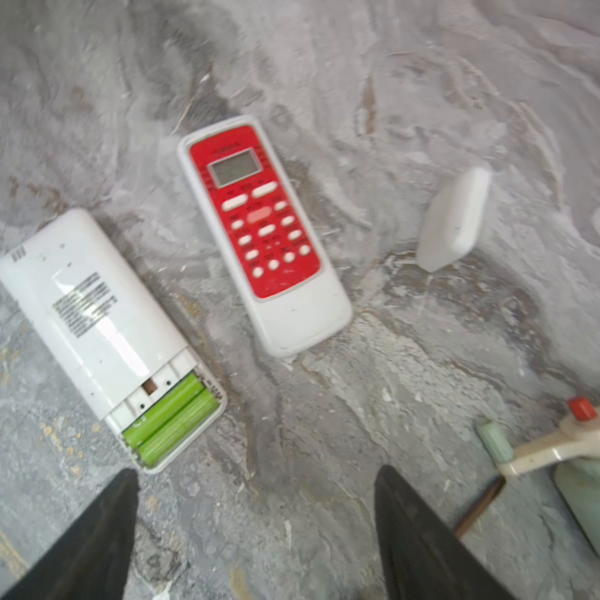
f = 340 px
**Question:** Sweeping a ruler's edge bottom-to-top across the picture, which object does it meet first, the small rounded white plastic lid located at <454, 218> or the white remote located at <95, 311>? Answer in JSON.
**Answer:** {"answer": "the white remote"}

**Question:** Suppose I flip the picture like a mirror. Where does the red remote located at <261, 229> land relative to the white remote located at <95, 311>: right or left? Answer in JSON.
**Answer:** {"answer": "left"}

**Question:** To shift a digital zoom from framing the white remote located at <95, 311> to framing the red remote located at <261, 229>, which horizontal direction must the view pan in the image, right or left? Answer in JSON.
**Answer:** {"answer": "right"}

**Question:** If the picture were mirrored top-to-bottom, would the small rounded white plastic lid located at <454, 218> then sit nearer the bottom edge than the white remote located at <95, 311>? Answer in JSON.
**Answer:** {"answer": "yes"}

